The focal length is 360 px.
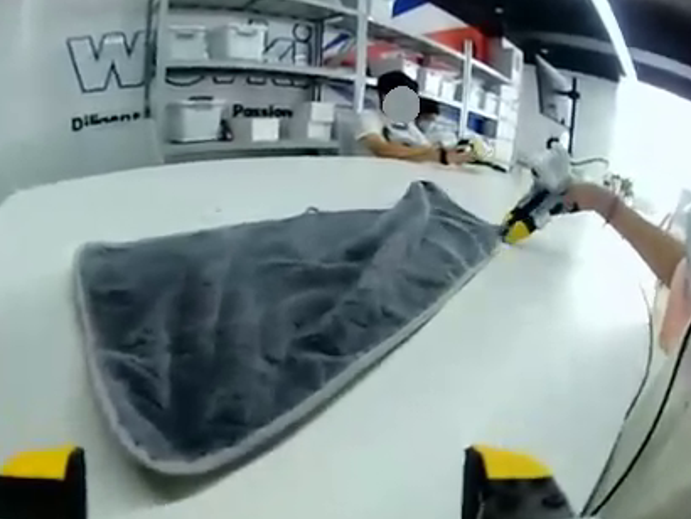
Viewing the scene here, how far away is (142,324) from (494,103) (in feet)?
16.129

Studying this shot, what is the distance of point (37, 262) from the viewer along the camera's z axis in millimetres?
333

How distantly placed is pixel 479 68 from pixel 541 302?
14.186 ft

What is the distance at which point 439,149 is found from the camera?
60.78 inches

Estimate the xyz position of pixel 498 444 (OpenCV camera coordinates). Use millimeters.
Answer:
(104, 115, 193)

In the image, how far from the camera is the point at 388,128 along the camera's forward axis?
185.7cm

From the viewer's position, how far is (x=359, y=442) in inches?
7.40

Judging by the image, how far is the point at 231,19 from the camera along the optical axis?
7.798ft

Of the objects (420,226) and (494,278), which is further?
(420,226)

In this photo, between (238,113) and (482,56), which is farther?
(482,56)

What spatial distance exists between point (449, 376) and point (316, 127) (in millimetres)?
2689

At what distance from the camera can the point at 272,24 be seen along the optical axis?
8.748 feet

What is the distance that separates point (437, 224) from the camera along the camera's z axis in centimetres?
56.8

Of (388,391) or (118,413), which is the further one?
(388,391)

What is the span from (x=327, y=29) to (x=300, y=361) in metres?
3.605

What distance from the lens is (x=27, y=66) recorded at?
143.7 centimetres

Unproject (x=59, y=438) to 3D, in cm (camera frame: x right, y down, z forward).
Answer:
(-16.5, 10.5, 13.8)

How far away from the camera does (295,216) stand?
1.714 feet

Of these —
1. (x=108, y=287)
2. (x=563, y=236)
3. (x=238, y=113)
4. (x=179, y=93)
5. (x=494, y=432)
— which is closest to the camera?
(x=494, y=432)

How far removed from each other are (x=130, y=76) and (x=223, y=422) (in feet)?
9.304

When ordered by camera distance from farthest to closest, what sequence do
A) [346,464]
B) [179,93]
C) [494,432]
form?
1. [179,93]
2. [494,432]
3. [346,464]

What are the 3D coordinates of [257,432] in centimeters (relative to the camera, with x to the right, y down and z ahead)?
(-4.6, 9.4, 17.2)

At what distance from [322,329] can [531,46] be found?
5.927m
